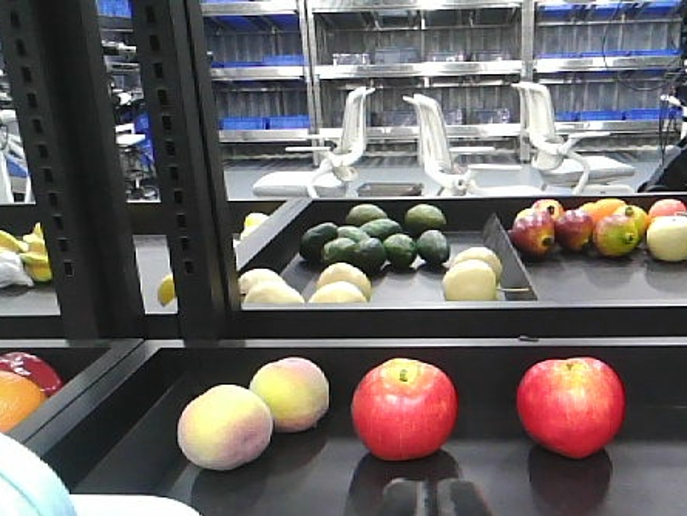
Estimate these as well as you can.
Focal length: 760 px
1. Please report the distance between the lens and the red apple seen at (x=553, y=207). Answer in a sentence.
The distance from the camera to the red apple seen at (x=553, y=207) comes out to 1.438 m.
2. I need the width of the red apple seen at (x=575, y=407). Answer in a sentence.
The red apple seen at (x=575, y=407) is approximately 0.096 m in width.
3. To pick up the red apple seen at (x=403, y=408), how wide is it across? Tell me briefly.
The red apple seen at (x=403, y=408) is roughly 0.096 m across.
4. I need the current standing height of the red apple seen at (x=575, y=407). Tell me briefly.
The red apple seen at (x=575, y=407) stands 0.077 m high.
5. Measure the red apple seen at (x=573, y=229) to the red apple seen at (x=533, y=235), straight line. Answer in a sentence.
The red apple seen at (x=573, y=229) and the red apple seen at (x=533, y=235) are 0.084 m apart.
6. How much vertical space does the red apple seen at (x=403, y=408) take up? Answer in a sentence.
As it sits, the red apple seen at (x=403, y=408) is 0.080 m tall.
